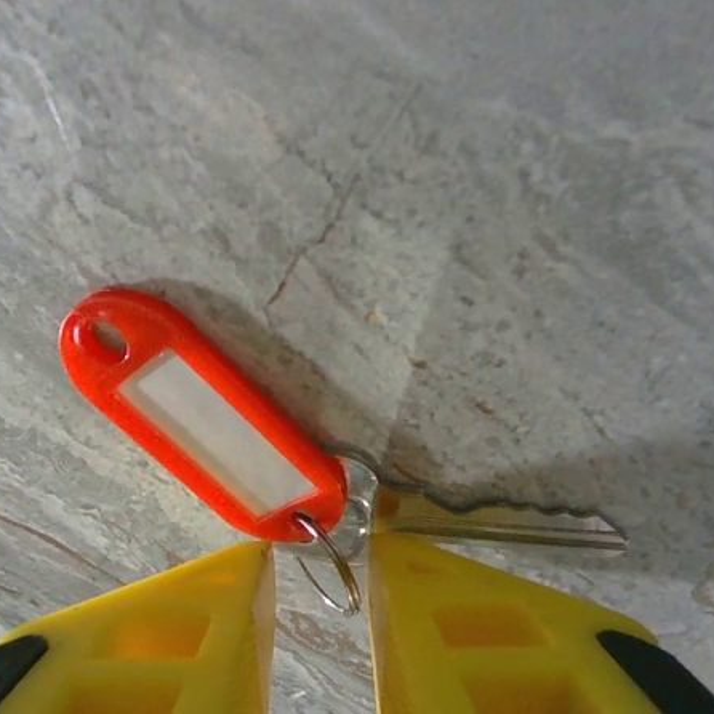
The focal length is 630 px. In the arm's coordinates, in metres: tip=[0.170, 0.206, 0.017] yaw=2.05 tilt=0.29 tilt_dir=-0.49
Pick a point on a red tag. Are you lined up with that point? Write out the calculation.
Red tag: pixel (160, 381)
Spot straight below the gripper: (327, 544)
Offset right in the picture: about -0.024 m
Offset up in the picture: about 0.026 m
Picture right, in the arm's axes = (cos(yaw), sin(yaw)) = (cos(2.05), sin(2.05)) = (-0.461, 0.887)
Picture up, in the arm's axes = (-sin(yaw), cos(yaw)) = (-0.887, -0.461)
Move = offset right * picture right + offset up * picture up = -0.024 * (-0.461, 0.887) + 0.026 * (-0.887, -0.461) = (-0.012, -0.033) m
New position = tip + move = (0.170, 0.206) + (-0.012, -0.033) = (0.158, 0.173) m
Distance to move = sqrt((-0.012)^2 + (-0.033)^2) = 0.035 m
Lined up (within 0.02 m)? 0.035 >= 0.02, so no
